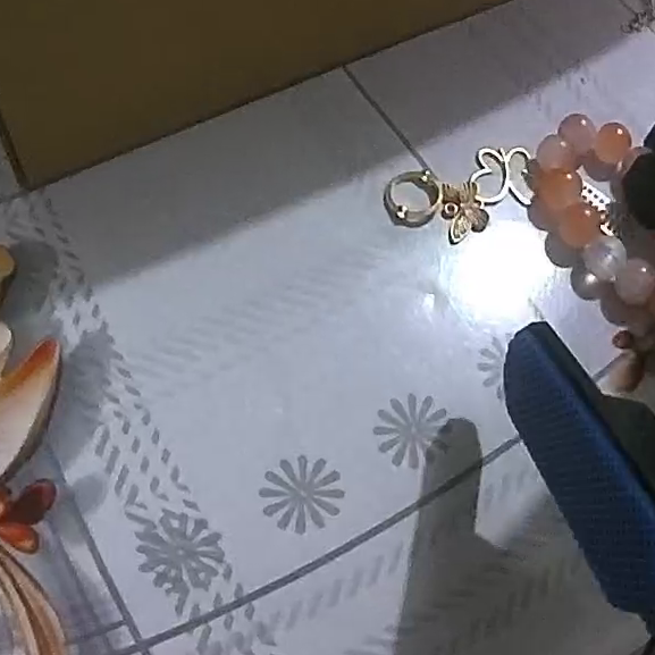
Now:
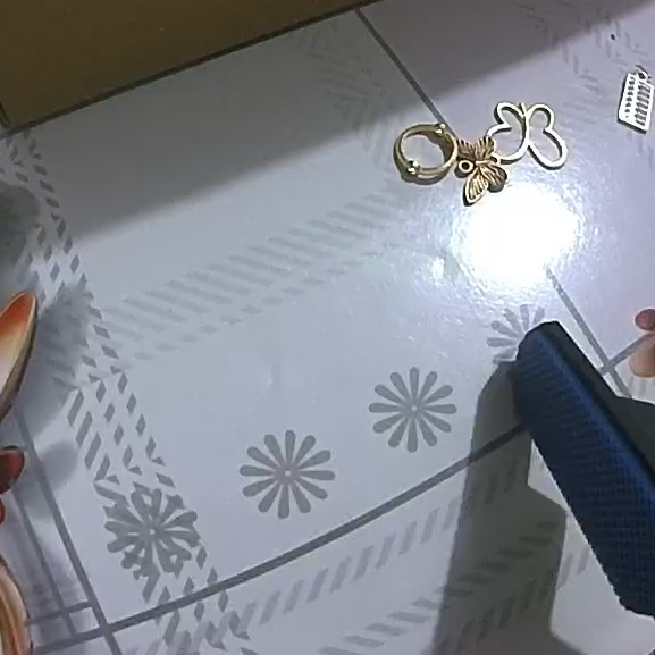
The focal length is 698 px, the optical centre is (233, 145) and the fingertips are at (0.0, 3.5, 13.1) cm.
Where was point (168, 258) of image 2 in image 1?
[183, 303]
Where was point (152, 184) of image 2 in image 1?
[163, 236]
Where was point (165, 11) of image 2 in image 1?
[172, 76]
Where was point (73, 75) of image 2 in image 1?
[87, 136]
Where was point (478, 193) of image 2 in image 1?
[462, 233]
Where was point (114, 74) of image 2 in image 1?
[124, 134]
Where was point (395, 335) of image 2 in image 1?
[393, 365]
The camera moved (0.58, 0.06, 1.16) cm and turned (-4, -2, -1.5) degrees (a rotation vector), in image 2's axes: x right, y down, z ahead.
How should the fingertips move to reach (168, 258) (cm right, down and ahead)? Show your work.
Same point in image 1: (183, 303)
Lens distortion: small
Corrected for the turn = (183, 303) rotated by (4, 2, 1.5) degrees = (205, 251)
Parallax in x = 205 - 168 = 37 px
Pixels from centre = 205 - 233 = -28 px
Depth = (focal length × move right - pixels from centre × move ahead) / parallax = (698 × 0.58 - (-28) × 1.16) / 37 = (404.84 - (-32.48)) / 37 = 437.32 / 37 = 11.8 cm
Right of the camera = (x - centre x) × depth / focal length = (168 - 233) × 11.8 / 698 = -1.1 cm
Down from the camera = (y - centre y) × depth / focal length = (258 - 145) × 11.8 / 698 = 1.9 cm
Offset = (right, down, depth) - fingertips = (-1.1, 1.9, 11.8) - (0.0, 3.5, 13.1) = (-1.1, -1.6, -1.3) cm
Would closing now pinch that exact spot? no
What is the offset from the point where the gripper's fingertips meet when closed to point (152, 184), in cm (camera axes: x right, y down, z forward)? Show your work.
Same point in image 1: (163, 236)
Lens distortion: small
Corrected for the turn = (163, 236) rotated by (4, 2, 1.5) degrees = (186, 185)
Parallax in x = 186 - 152 = 34 px
Pixels from centre = 186 - 233 = -47 px
Depth = (focal length × move right - pixels from centre × move ahead) / parallax = (698 × 0.58 - (-47) × 1.16) / 34 = (404.84 - (-54.52)) / 34 = 459.36 / 34 = 13.5 cm
Right of the camera = (x - centre x) × depth / focal length = (152 - 233) × 13.5 / 698 = -1.6 cm
Down from the camera = (y - centre y) × depth / focal length = (184 - 145) × 13.5 / 698 = 0.8 cm
Offset = (right, down, depth) - fingertips = (-1.6, 0.8, 13.5) - (0.0, 3.5, 13.1) = (-1.6, -2.7, 0.4) cm
Would closing now pinch that exact spot? no
